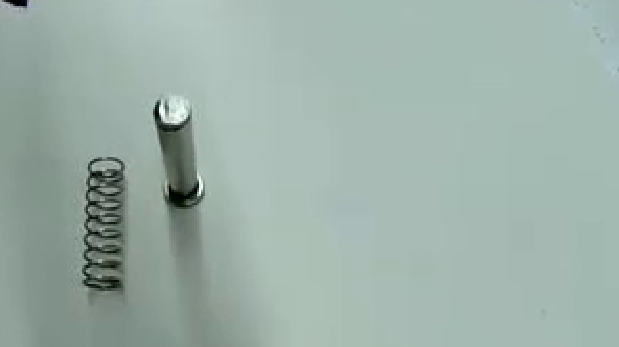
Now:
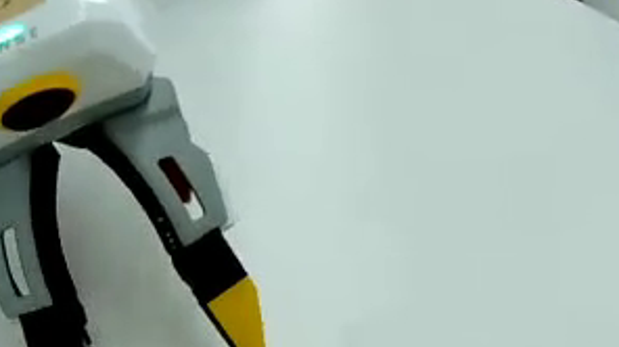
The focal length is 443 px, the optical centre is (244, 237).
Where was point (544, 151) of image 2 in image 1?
out of view
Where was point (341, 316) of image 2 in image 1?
[143, 80]
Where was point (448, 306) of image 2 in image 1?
[292, 43]
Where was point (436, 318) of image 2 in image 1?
[277, 58]
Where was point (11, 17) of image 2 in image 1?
moved
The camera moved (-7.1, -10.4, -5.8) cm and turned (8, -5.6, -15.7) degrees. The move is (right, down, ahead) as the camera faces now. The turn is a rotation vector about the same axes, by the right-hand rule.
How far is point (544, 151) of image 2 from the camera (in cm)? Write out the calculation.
In image 1: out of view, so can't triangulate
Estimated depth ≈ 35.1 cm
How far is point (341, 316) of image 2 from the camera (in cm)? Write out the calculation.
In image 1: (143, 80)
Lens distortion: too large to triangulate
Estimated depth ≈ 27.0 cm
